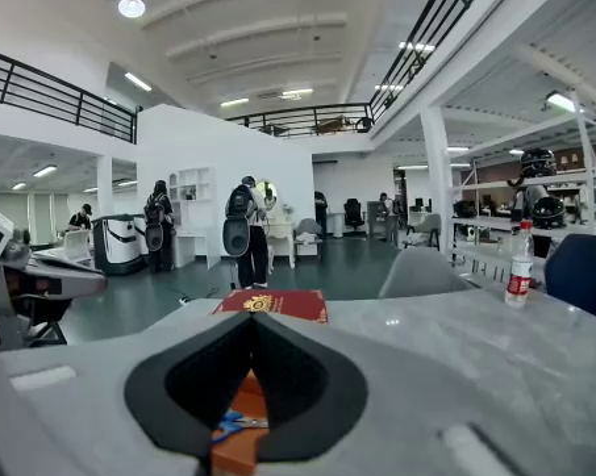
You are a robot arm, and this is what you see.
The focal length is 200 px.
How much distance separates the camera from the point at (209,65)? It's about 4.721 meters away.
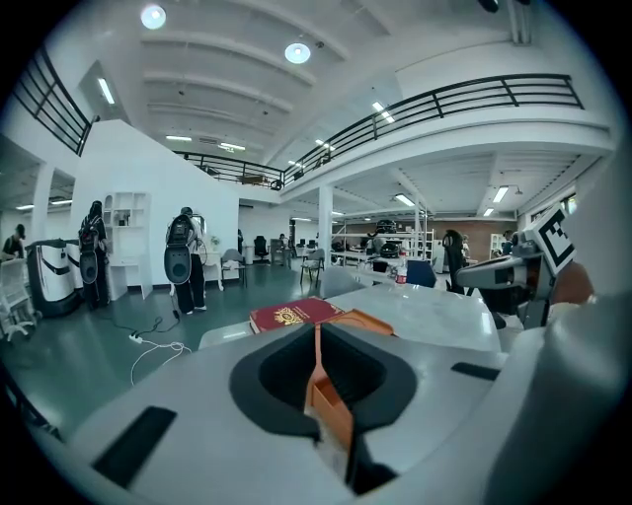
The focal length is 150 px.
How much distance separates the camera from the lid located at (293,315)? It's about 0.455 meters away.
